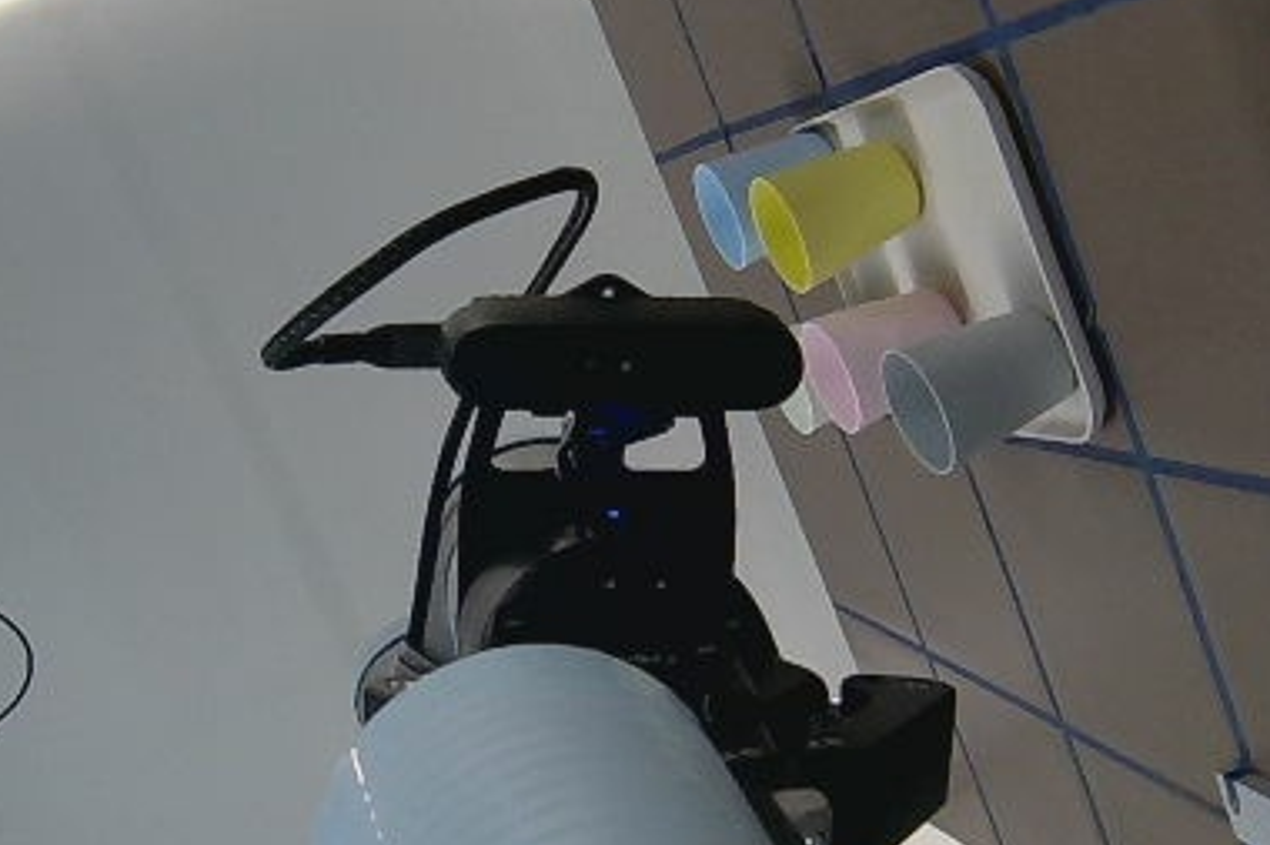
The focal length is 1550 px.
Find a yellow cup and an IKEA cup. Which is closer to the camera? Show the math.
Yellow cup: pixel (847, 202), depth ≈ 94.0 cm
IKEA cup: pixel (720, 178), depth ≈ 103.4 cm
Depths: 94.0 < 103.4
Closer: yellow cup
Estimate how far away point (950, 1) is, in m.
0.809
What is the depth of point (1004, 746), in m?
1.274
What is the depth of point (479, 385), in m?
0.373
